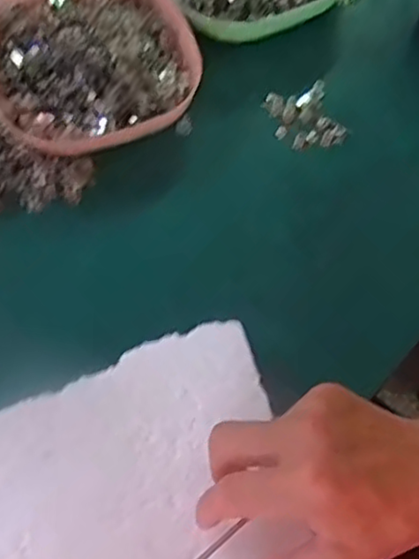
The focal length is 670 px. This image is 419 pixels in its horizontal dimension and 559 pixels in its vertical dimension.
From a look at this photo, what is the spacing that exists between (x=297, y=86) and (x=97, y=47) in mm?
137

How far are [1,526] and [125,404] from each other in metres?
0.089

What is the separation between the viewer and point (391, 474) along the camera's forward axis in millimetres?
288

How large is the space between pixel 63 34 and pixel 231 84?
0.368 ft

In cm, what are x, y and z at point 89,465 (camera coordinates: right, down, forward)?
(-6.4, 9.9, 34.5)

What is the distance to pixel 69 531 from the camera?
329 millimetres

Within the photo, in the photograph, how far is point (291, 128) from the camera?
1.525 feet

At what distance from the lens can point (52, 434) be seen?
0.349 meters

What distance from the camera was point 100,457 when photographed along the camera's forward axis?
34.6 centimetres

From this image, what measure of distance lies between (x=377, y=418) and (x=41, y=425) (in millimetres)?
175

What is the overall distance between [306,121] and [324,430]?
24.7cm

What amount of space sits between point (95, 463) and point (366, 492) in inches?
5.70

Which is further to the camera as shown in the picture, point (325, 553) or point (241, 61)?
point (241, 61)

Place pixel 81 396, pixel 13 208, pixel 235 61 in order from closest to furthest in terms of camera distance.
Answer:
pixel 81 396, pixel 13 208, pixel 235 61

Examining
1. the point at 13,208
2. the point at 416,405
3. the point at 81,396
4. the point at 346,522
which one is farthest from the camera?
the point at 416,405

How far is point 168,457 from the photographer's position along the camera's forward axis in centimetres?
34.8

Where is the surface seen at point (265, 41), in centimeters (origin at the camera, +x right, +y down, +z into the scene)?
(3.9, -16.3, 48.9)

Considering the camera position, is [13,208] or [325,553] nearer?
[325,553]

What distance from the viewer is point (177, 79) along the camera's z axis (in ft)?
1.485

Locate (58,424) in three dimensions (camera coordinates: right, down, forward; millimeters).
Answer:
(-81, 78, 352)

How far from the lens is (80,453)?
34.6cm

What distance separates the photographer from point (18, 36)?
0.464 m
